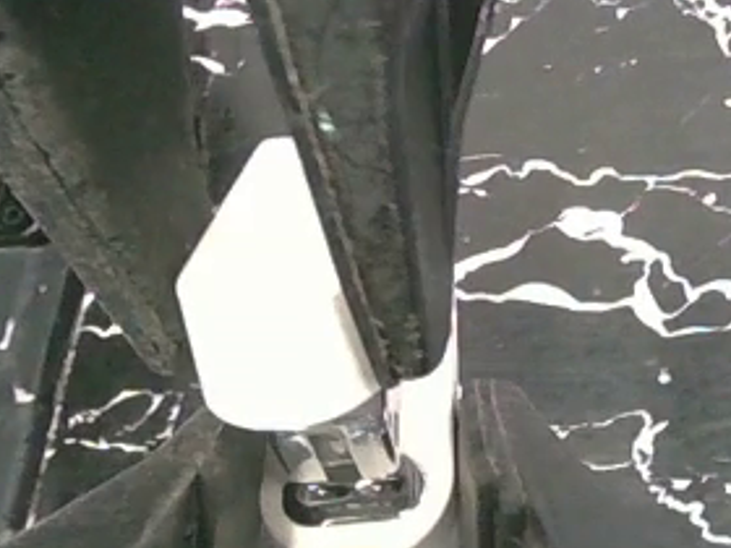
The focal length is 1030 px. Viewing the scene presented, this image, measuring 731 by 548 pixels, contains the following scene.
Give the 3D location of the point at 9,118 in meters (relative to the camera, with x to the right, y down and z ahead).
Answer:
(-0.032, -0.014, 0.095)

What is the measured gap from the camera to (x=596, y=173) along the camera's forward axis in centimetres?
33.5

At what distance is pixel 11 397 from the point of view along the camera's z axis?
1.244 ft

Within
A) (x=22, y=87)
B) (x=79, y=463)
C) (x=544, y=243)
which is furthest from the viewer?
(x=79, y=463)

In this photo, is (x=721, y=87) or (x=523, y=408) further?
(x=721, y=87)

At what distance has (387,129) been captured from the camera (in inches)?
3.53

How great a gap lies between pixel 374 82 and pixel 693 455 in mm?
230

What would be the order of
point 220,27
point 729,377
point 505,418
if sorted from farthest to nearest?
point 220,27
point 729,377
point 505,418

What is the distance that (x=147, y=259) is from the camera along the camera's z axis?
111 millimetres

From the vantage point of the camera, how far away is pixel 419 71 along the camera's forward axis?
9.4cm

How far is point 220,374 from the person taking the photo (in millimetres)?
113

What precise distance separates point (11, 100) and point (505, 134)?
275 millimetres

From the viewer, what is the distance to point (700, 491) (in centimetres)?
28.0

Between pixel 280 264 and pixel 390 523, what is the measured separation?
41 millimetres

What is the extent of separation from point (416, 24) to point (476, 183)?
263mm

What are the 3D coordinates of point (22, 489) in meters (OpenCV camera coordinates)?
(-0.118, 0.074, 0.360)

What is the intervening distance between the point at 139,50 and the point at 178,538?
0.173 ft

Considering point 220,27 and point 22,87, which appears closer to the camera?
point 22,87

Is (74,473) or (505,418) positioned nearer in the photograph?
(505,418)

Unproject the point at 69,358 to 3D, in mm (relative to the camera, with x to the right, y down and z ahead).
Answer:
(-106, 31, 375)

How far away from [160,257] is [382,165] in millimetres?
32

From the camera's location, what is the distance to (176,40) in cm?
12.3

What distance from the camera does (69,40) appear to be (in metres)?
0.099
